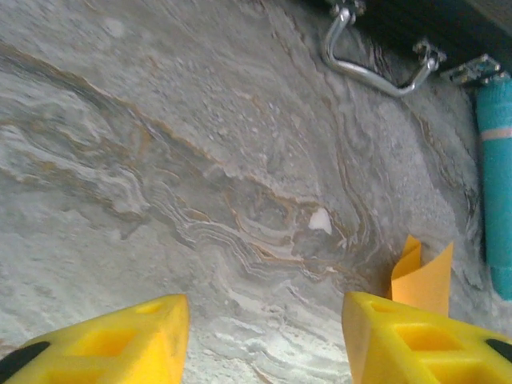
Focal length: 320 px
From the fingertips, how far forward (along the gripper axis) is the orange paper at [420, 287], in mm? ~123 millimeters
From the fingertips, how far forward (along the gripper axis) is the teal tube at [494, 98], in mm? ~253 millimeters
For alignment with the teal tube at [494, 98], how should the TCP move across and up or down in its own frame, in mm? Right: 230 millimeters, then up: 23 millimeters
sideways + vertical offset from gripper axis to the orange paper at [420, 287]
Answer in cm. Right: 12.4 centimeters, then down: 10.3 centimeters
